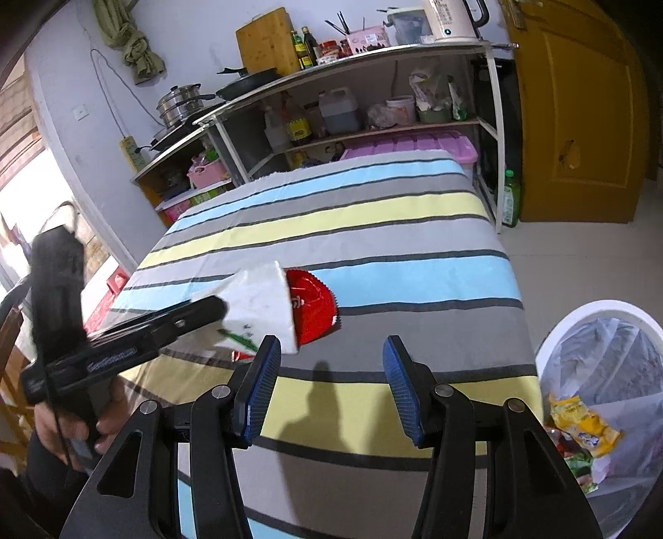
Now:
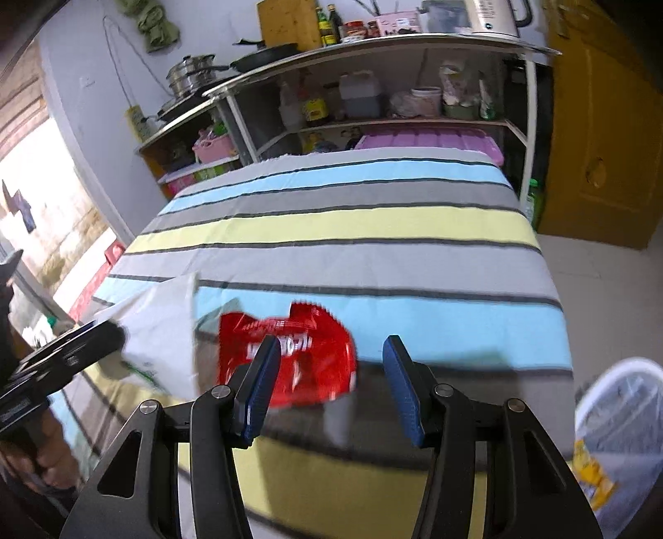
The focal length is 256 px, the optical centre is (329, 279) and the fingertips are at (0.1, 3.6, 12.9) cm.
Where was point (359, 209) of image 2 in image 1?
[337, 208]
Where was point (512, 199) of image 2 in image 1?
[464, 184]
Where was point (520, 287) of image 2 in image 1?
[465, 246]
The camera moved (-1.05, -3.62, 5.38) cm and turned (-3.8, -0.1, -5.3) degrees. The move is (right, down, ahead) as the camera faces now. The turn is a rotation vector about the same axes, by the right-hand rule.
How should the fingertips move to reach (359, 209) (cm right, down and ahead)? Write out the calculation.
Match in image 1: (337, 208)
Lens distortion: small
With the camera's turn undone = (337, 208) rotated by (3.8, 0.1, 5.3) degrees = (345, 190)
Shift in y = 190 - 209 = -19 px
Pixels from centre = 190 - 279 = -89 px
Depth = (focal length * move down - pixels from centre * move ahead) / shift = (256 * (-3.62) - (-89) * 5.38) / (-19) = (-926.72 - (-478.82)) / (-19) = -447.9 / (-19) = 23.6 cm
Right of the camera ≈ 2.8 cm
Down from the camera ≈ -6.6 cm
Offset = (right, down, depth) - fingertips = (2.8, -6.6, 23.6) - (0.1, 3.6, 12.9) = (2.7, -10.2, 10.7) cm
Between the fingers? no
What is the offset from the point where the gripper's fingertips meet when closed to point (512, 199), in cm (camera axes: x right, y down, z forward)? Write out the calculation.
Match in image 1: (464, 184)
Lens distortion: too large to triangulate
Depth by eye ≈ 19.9 cm
Right of the camera ≈ 18.3 cm
Down from the camera ≈ -8.0 cm
Offset = (right, down, depth) - fingertips = (18.3, -8.0, 19.9) - (0.1, 3.6, 12.9) = (18.2, -11.6, 7.0) cm
Between the fingers? no
